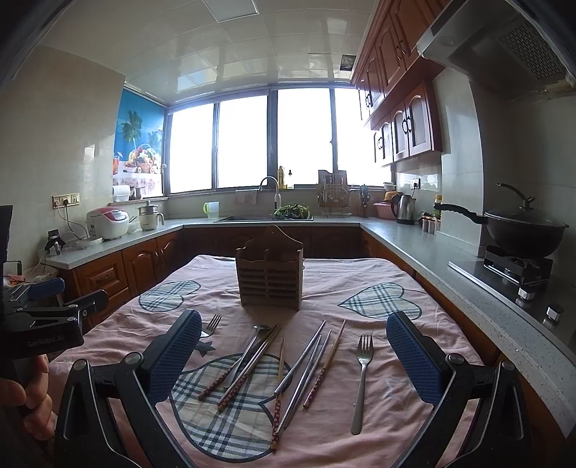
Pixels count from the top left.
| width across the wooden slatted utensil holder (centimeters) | 15.1 |
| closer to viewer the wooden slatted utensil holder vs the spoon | spoon |
